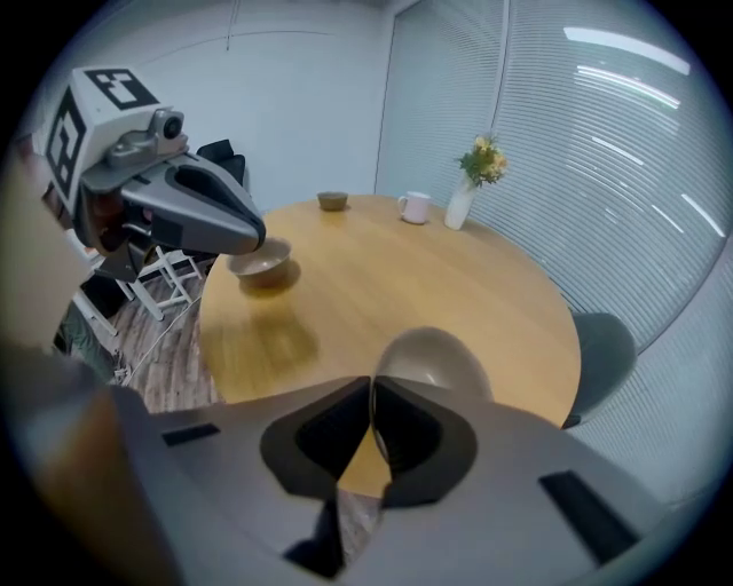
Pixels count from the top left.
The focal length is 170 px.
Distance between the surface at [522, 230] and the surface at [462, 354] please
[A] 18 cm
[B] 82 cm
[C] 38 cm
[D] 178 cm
B
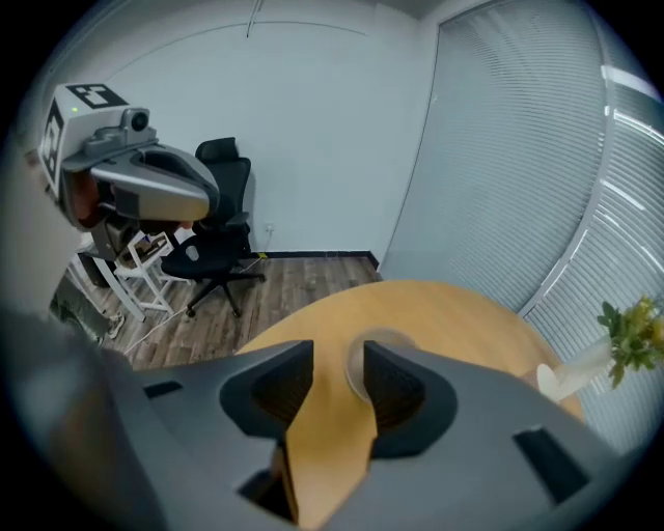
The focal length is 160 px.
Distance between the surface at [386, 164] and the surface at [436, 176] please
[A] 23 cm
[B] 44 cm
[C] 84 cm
B
